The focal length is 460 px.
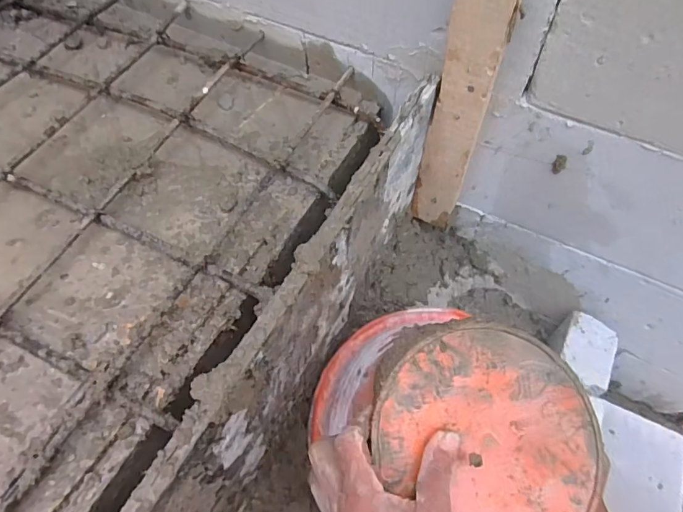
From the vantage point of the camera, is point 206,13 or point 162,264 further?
point 206,13

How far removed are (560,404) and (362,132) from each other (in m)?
0.40

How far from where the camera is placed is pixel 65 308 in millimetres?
470

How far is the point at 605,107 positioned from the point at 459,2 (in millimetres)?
194

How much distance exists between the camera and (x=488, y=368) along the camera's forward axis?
15.21 inches

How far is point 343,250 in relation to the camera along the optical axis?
0.44m

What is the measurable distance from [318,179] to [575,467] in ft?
1.27

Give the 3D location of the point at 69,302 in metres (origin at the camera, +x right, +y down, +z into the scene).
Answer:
(-0.265, 0.045, 0.472)

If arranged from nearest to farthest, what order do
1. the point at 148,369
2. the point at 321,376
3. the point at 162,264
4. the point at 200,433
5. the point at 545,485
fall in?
the point at 200,433 < the point at 545,485 < the point at 148,369 < the point at 162,264 < the point at 321,376

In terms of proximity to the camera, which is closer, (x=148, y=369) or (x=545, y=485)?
(x=545, y=485)

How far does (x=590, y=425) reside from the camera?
373 mm

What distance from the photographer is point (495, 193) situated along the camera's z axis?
65.3 cm

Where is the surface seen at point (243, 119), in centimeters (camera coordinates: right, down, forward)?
(-12.7, -17.8, 60.7)

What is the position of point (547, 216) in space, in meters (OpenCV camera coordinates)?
(0.293, -0.057, 0.636)

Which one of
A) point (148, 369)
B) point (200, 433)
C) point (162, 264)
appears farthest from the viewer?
point (162, 264)

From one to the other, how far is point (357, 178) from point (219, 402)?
0.23 meters

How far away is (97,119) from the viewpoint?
0.61m

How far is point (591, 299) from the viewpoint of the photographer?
722 mm

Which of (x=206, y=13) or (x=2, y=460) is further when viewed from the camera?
(x=206, y=13)

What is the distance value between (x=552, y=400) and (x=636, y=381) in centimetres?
59.8

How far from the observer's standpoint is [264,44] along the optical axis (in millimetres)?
663

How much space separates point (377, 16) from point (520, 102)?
196 millimetres

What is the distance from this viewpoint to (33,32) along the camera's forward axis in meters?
0.72
